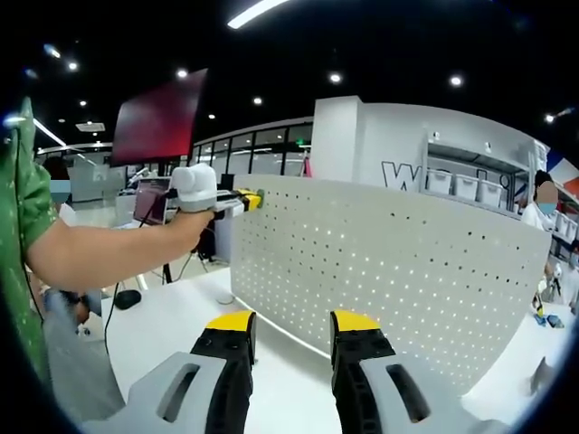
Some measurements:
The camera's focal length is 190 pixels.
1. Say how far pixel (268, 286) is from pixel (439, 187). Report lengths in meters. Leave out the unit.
2.027
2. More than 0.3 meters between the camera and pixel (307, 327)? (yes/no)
yes
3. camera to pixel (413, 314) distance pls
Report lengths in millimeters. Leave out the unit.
240
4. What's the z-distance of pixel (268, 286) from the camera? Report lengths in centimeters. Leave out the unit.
44.2
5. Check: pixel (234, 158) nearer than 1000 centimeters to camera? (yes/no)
yes
